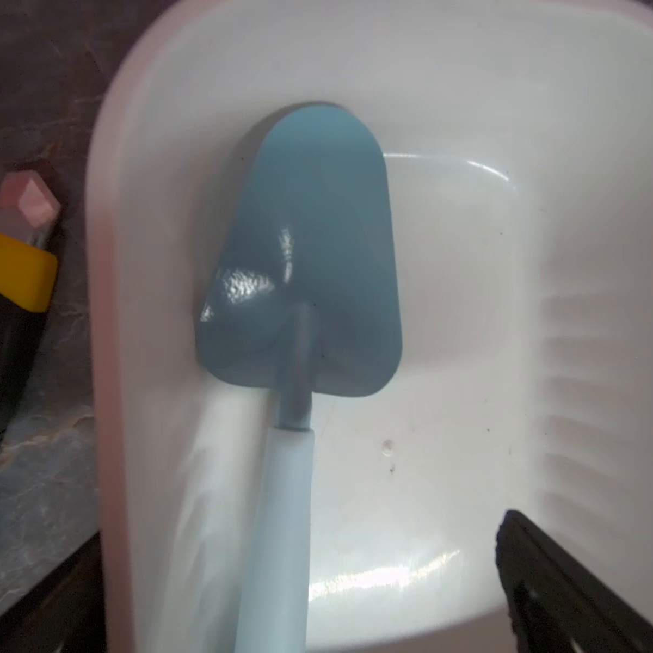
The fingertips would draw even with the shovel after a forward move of five centimetres.
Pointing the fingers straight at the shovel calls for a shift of one centimetre left and three centimetres up.
